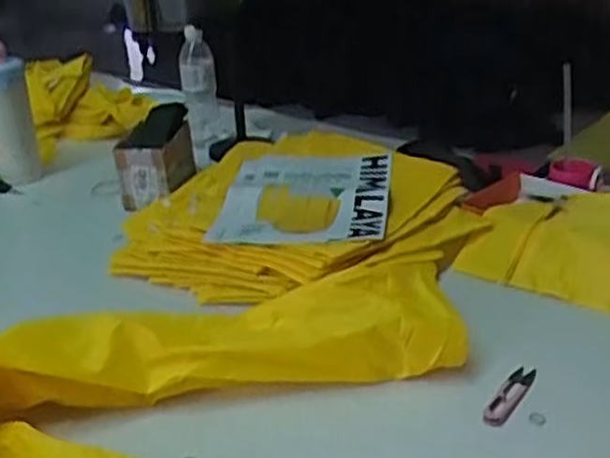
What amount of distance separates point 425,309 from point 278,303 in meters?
0.15

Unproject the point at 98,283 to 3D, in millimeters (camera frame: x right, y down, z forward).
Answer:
(-330, 87, 1204)

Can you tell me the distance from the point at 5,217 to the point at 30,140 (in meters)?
0.14

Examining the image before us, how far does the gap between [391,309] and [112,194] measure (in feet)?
2.05

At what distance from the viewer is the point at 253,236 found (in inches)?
37.97

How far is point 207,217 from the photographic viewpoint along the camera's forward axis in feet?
3.37

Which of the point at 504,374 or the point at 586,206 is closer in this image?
the point at 504,374

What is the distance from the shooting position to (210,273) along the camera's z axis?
93.4 cm

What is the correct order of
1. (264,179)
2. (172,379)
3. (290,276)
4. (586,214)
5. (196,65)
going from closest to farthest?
(172,379) < (290,276) < (586,214) < (264,179) < (196,65)

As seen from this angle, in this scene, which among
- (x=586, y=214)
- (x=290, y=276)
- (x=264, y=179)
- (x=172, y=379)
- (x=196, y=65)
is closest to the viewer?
(x=172, y=379)

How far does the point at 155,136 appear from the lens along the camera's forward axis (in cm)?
118.7

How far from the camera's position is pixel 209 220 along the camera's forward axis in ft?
3.33

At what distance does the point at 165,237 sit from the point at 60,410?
1.066ft

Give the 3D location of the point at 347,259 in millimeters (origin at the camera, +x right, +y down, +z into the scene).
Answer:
(52, 37, 900)

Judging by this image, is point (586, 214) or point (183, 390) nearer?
point (183, 390)

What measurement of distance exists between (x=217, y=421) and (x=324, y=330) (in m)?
0.14

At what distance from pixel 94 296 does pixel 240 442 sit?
0.59m

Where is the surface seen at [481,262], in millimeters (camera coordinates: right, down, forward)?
(231, 43, 969)

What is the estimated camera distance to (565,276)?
885mm

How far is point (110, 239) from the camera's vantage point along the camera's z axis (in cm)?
118.1

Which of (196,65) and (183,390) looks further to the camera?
(196,65)

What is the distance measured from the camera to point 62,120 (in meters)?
1.49

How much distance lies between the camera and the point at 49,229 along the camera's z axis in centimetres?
120.9
